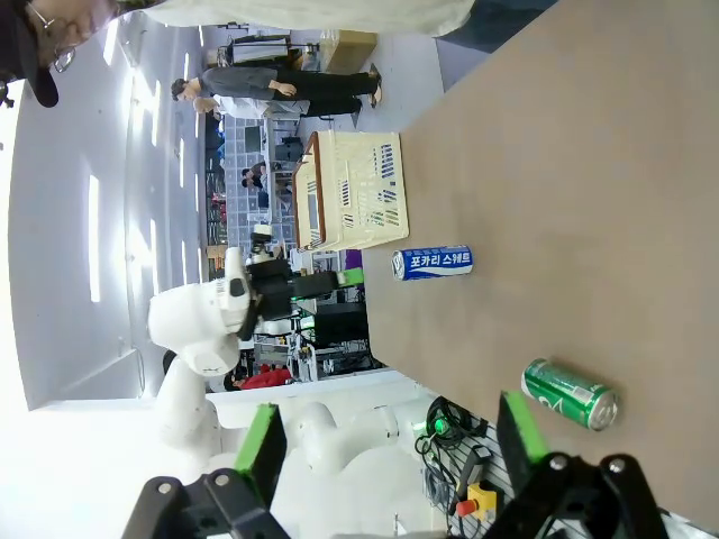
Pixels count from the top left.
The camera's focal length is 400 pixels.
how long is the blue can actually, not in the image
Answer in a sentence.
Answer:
Measured end to end, the blue can is approximately 14.0 centimeters.
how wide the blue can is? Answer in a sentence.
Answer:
For the blue can, the width is 5.0 centimeters.
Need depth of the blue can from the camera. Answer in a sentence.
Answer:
From the viewpoint of this photo, the blue can is 65.7 centimeters away.
